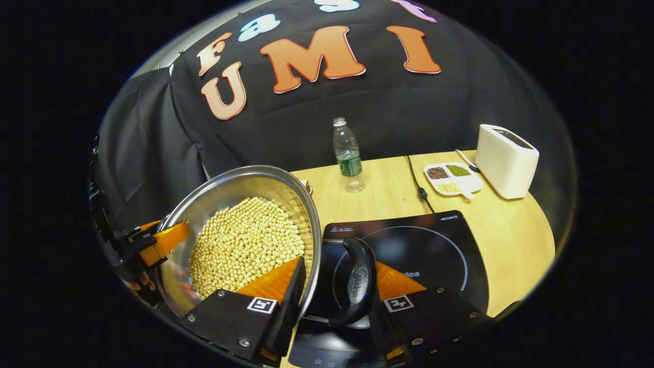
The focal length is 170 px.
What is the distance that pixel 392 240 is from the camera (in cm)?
25.3

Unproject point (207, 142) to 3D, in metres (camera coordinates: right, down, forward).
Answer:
(-0.609, -0.345, 0.678)

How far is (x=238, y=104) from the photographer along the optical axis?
557mm

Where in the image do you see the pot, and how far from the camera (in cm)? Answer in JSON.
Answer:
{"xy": [230, 191], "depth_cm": 25.7}

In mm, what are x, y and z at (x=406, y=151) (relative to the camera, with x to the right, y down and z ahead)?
(334, -225, 600)

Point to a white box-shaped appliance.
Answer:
(505, 161)

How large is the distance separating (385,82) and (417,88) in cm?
12.0

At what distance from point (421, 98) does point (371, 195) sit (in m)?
0.46

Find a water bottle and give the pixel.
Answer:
[348, 161]

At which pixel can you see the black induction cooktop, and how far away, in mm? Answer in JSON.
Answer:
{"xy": [435, 255], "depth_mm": 200}

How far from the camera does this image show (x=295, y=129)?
63.3 cm

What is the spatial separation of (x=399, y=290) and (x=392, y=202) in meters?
0.33

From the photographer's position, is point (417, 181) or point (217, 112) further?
point (217, 112)

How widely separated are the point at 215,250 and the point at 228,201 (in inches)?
3.99

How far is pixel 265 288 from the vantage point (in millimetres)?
91

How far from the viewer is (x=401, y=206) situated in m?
0.36

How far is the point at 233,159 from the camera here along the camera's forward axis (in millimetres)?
775

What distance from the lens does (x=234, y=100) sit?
0.54 metres

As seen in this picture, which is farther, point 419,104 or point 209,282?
point 419,104

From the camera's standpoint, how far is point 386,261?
0.739ft

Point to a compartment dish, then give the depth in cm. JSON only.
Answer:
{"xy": [452, 179], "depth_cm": 35.3}

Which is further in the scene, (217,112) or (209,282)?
(217,112)
